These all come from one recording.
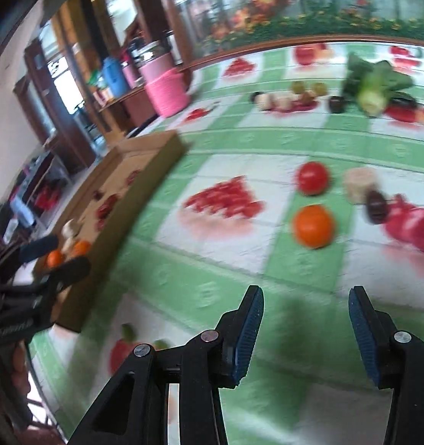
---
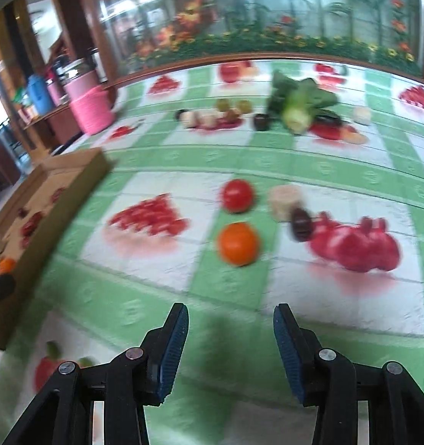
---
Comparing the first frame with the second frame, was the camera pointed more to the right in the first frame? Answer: No.
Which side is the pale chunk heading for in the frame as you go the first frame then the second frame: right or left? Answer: Left.
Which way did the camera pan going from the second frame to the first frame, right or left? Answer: Left.
